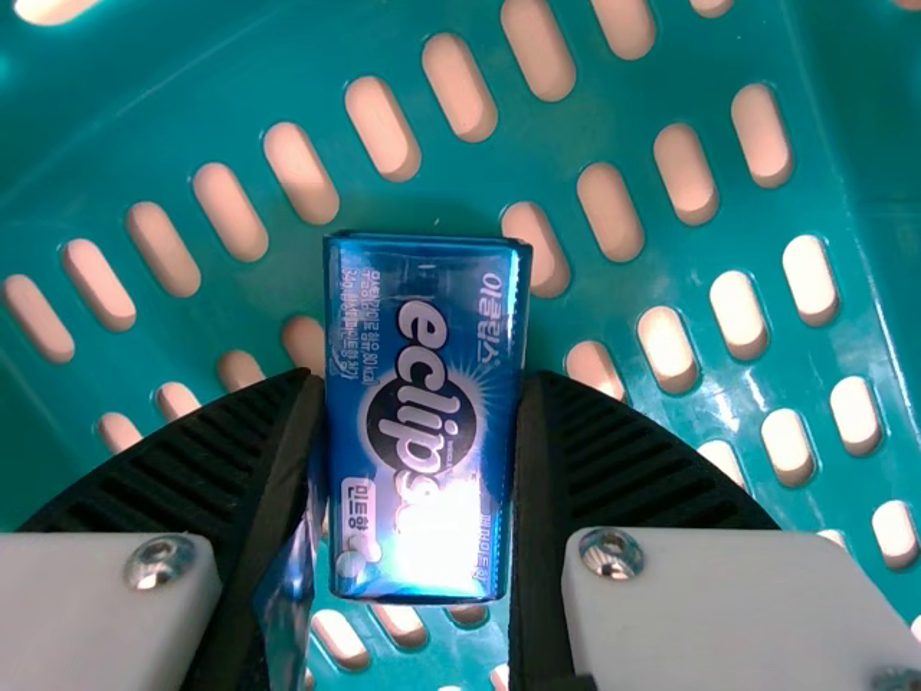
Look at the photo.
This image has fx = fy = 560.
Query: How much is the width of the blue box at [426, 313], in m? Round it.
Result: 0.04
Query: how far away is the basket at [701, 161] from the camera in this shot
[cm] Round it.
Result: 12
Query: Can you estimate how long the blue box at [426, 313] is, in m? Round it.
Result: 0.08
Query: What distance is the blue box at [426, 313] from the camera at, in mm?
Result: 106
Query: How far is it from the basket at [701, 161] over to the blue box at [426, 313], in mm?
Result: 71
